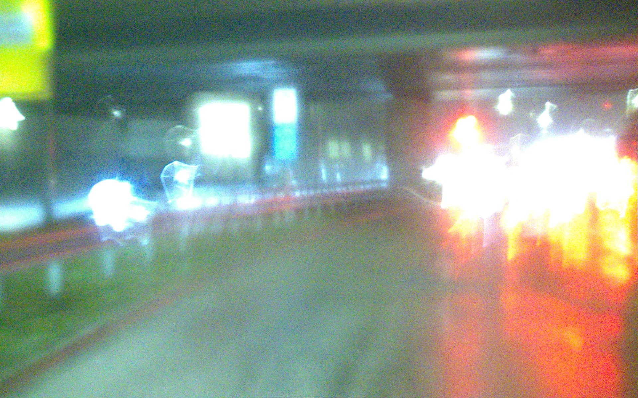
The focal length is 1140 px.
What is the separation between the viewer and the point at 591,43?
31593mm

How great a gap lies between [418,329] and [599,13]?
21811 mm

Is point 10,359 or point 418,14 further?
point 418,14

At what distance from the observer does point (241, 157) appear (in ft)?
96.7

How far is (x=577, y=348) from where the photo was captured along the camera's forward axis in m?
10.7

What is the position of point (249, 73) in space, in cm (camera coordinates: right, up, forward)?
(-175, 312, 2943)

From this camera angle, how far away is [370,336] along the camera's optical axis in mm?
10961

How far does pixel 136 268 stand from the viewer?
16.4 meters

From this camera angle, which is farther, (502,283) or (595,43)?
(595,43)

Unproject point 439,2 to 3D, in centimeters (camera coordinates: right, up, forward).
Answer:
(355, 556, 3298)

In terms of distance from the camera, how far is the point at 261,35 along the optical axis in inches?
1396

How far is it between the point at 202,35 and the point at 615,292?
2293cm

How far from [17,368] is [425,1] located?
24.2 meters

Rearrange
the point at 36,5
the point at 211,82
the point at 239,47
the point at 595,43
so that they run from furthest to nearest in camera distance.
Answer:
the point at 239,47
the point at 595,43
the point at 211,82
the point at 36,5

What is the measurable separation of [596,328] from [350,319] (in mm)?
2617

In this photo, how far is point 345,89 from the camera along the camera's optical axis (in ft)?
95.8

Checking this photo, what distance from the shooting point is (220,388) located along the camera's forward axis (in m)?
8.24

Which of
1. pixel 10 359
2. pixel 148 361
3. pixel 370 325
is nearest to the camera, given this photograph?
pixel 10 359

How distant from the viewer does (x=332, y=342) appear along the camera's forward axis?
35.6 feet

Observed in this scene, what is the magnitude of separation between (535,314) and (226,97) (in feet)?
57.7

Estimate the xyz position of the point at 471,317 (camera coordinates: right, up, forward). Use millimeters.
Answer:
(1738, -1375, 12799)

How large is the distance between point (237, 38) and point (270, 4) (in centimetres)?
681

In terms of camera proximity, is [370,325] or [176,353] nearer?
[176,353]
